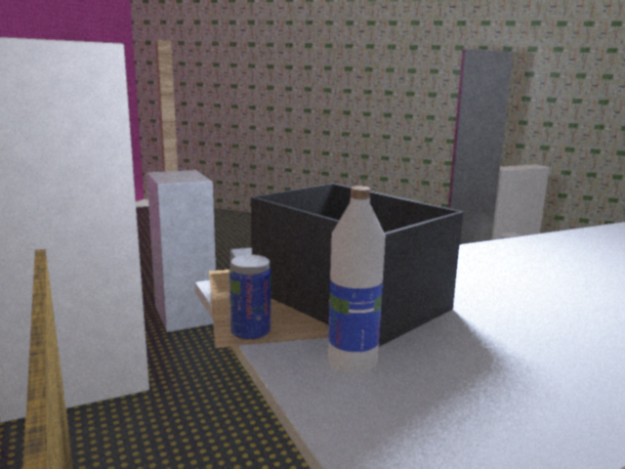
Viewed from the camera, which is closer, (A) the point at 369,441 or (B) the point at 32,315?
(A) the point at 369,441

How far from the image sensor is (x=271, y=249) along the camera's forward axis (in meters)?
1.185

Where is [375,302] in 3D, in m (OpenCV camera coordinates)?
(0.104, 0.112, 0.896)

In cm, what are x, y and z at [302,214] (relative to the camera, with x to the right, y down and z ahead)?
(-2.0, -4.0, 109.2)

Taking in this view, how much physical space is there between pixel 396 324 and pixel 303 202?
0.418 meters

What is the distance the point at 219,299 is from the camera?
1.211 metres

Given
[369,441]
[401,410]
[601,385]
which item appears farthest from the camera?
[601,385]

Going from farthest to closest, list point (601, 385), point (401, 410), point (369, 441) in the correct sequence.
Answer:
point (601, 385), point (401, 410), point (369, 441)

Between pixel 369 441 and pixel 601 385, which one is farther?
pixel 601 385

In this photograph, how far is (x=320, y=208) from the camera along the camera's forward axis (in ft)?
4.467

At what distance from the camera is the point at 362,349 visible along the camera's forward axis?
90.9 centimetres

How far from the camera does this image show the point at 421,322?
1096mm

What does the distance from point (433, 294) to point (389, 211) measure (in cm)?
24.3

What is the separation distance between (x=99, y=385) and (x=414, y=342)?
1.676 meters

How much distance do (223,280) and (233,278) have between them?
32.7 centimetres

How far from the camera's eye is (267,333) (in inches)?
41.02

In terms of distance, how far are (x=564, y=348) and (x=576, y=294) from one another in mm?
307

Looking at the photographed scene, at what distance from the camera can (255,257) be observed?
3.413ft

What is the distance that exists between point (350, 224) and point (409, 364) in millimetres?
282

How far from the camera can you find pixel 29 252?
201.6cm

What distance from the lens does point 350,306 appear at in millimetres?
887

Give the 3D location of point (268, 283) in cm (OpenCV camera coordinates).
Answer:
(-8.2, 9.2, 101.7)
